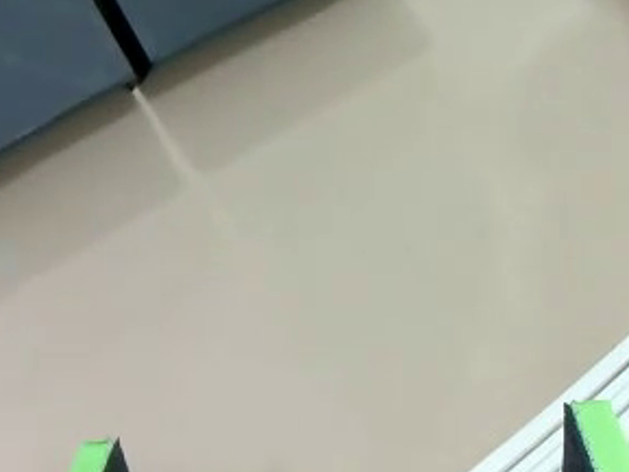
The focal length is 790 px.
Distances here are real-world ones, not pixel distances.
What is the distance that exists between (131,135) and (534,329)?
0.321 m

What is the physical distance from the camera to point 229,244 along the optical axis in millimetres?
540

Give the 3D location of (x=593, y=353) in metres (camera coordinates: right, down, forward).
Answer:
(0.206, 0.088, 0.558)

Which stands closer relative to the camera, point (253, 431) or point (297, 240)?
point (253, 431)

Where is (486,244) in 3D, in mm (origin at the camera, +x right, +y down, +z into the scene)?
(126, 7, 569)

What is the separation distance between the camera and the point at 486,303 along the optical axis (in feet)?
1.825

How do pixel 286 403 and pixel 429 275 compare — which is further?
pixel 429 275

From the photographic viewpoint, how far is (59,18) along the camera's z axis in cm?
48.3

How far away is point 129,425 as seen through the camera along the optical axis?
19.46 inches

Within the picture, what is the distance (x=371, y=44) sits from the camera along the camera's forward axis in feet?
1.972

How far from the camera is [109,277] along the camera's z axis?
520mm

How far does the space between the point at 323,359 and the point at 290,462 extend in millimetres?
72

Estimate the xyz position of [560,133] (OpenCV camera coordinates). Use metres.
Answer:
(0.196, -0.081, 0.607)

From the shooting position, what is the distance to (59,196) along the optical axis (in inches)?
20.84

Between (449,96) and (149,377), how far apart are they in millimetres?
307

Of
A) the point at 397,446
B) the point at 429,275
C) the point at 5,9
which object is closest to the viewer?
the point at 5,9

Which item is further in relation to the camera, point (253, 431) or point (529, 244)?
point (529, 244)

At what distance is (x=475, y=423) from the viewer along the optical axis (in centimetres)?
53.0

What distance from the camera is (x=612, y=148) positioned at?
61.1 centimetres

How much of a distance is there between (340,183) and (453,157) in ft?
0.297

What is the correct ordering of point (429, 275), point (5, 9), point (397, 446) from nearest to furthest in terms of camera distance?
point (5, 9) → point (397, 446) → point (429, 275)

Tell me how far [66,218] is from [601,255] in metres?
0.396

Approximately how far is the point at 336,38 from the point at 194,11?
0.425ft
